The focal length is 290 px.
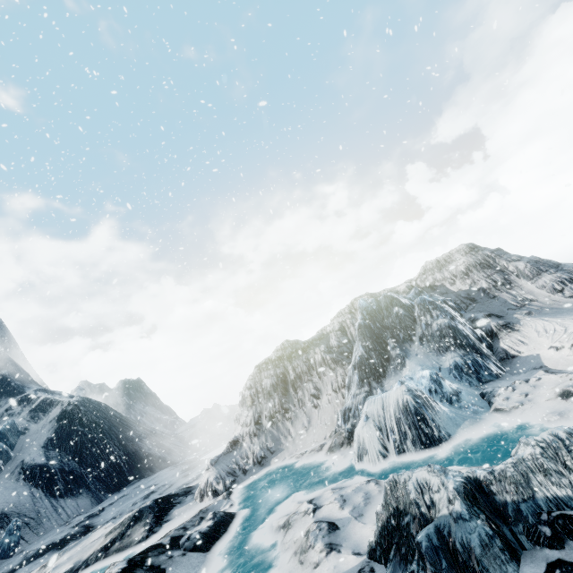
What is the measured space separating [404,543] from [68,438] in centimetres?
3480

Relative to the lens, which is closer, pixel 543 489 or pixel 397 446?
pixel 543 489

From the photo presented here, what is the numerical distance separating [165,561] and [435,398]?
8.71 meters

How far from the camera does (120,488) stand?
83.5 feet

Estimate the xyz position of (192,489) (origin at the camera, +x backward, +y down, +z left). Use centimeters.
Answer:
(-1421, 1006, 464)

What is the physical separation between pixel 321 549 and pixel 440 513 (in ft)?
9.27

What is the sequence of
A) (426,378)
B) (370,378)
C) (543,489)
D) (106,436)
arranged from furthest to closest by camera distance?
(106,436) > (370,378) > (426,378) > (543,489)

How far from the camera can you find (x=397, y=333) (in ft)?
46.4

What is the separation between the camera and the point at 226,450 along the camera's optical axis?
14500 millimetres

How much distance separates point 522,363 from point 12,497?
113ft

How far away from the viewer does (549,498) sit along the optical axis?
3.24 meters

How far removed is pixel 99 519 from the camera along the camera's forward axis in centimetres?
1797

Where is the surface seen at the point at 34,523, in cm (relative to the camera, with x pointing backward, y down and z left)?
(-2045, 1691, 1799)

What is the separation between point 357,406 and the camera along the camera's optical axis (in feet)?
38.4

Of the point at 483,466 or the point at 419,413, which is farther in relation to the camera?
the point at 419,413

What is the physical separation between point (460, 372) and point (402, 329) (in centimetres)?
419

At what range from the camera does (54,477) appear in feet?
79.6

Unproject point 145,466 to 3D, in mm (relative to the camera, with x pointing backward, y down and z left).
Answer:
(-28016, 17641, 13789)

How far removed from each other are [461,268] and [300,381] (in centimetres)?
1106

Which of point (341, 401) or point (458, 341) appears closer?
point (458, 341)

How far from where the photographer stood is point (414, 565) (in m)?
3.55

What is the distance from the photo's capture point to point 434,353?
467 inches

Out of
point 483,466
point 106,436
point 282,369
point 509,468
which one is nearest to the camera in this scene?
point 509,468
